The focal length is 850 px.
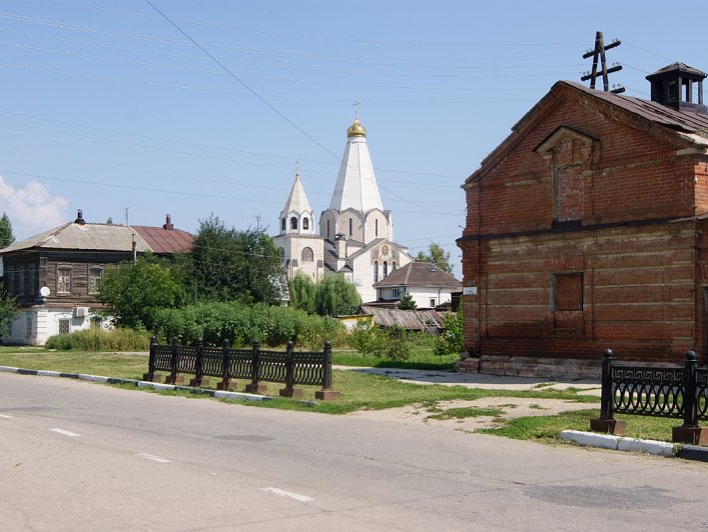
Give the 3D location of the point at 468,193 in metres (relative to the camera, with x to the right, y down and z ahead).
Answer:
(3.41, -2.15, 25.24)

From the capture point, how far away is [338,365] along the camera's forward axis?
93.2ft

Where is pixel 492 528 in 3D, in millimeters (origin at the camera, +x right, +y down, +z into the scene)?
(1089, 2056, 6661)

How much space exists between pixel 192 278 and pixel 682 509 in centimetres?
5467

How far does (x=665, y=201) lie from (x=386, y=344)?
1333 centimetres

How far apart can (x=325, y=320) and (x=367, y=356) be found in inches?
545

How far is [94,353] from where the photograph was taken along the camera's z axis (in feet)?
132

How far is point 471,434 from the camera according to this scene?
1265cm

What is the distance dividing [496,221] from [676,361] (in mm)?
6734

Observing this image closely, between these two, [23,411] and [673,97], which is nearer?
[23,411]

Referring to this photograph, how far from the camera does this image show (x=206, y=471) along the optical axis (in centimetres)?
911

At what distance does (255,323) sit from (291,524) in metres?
36.9

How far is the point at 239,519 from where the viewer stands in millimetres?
6850

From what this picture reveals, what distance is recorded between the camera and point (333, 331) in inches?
1779

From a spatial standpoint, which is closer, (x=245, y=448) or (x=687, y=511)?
(x=687, y=511)

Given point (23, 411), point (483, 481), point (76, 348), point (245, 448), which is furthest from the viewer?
point (76, 348)

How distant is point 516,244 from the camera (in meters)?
23.6

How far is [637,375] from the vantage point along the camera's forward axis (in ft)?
38.5

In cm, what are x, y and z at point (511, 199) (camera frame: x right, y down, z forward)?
(445, -187, 2397)

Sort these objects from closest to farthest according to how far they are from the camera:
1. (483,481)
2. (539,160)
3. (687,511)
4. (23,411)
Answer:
1. (687,511)
2. (483,481)
3. (23,411)
4. (539,160)

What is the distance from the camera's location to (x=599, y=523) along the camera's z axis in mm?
6901

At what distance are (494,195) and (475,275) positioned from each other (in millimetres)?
2373

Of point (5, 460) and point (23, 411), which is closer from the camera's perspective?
point (5, 460)
